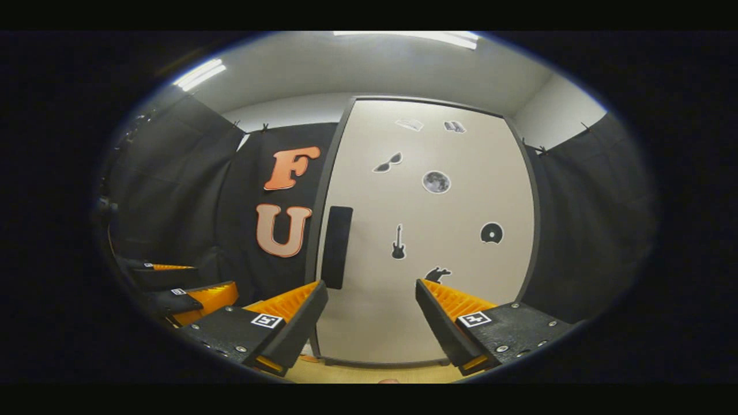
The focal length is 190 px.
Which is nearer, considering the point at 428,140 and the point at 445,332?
the point at 445,332

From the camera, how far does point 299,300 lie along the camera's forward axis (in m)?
0.114

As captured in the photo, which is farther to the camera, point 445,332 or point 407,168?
point 407,168

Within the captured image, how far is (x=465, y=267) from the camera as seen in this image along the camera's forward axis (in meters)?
0.244

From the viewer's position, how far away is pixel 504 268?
0.767 ft

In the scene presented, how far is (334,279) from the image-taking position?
0.835 ft

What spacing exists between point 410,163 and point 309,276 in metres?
0.264

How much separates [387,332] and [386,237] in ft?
0.584

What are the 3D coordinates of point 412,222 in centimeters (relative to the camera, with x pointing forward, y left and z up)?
(27.0, -6.3, -1.7)

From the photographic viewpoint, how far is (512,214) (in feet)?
0.836

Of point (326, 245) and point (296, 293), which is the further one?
point (326, 245)

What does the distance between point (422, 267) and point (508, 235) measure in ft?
0.538

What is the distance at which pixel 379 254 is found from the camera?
0.858 ft

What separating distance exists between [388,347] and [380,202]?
0.910ft

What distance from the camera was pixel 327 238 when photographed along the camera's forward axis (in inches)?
10.53

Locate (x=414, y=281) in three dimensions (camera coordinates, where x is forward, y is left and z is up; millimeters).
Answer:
(248, -65, -116)

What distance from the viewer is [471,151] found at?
294 millimetres

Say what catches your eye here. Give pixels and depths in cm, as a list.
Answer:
- cabinet door (426,230): 26.5 cm
- dark handle (337,246): 26.4 cm
